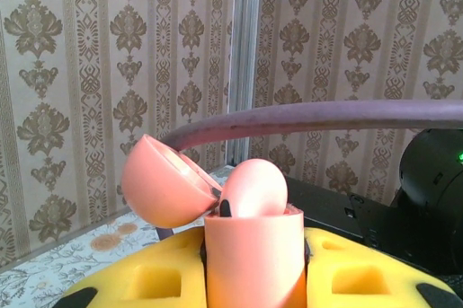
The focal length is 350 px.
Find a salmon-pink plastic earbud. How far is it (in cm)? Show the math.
Pixel: (255, 190)
Endpoints: (222, 188), (287, 188)
Size in pixels = 287 - 222 = 65 px
Actual size ≈ 1.5 cm
Depth = focal length * actual size / size in pixels = 350 * 1.5 / 65 = 8.1 cm
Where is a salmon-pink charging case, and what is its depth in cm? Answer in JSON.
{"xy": [167, 189], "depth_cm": 8.2}
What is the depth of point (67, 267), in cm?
44.6
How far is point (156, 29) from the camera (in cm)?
59.7
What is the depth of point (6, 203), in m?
0.454
